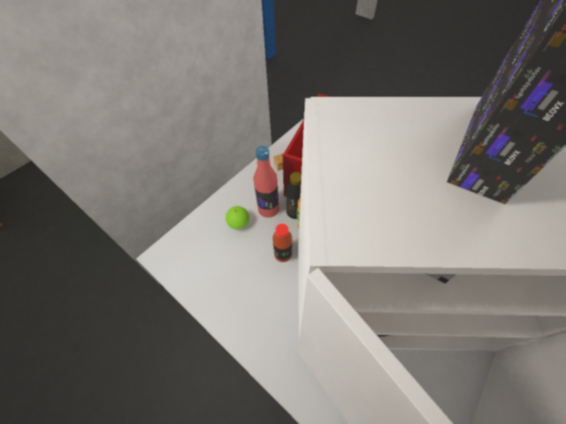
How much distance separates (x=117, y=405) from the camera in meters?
1.20

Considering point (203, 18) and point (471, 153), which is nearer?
point (471, 153)

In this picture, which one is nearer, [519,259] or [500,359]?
[519,259]

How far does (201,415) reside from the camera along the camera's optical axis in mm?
1177

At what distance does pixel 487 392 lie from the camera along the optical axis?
1.936ft

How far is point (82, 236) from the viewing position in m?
1.63

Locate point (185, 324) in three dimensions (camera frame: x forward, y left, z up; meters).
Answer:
(1.365, 0.438, -0.505)

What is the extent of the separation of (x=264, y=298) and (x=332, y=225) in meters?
0.46

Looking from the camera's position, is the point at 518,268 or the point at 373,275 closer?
the point at 518,268

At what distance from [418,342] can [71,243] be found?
67.02 inches

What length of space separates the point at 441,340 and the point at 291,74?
2.22 meters

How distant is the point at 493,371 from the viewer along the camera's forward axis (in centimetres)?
61.6

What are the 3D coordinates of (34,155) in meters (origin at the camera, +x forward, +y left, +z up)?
(0.739, 0.604, 0.138)

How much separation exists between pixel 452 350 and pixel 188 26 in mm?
1060

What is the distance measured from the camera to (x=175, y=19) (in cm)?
82.8

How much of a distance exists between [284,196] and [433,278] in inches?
20.52

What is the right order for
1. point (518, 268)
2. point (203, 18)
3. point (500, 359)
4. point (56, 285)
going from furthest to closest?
point (56, 285), point (203, 18), point (500, 359), point (518, 268)

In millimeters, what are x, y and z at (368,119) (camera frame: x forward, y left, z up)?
(404, -113, 123)

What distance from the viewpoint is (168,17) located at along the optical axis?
2.654ft

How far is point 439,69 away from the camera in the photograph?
7.843 feet

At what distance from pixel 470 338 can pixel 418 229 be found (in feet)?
1.63

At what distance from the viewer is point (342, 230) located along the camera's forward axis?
313mm

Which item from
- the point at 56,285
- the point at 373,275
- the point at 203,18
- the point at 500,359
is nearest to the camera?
the point at 373,275
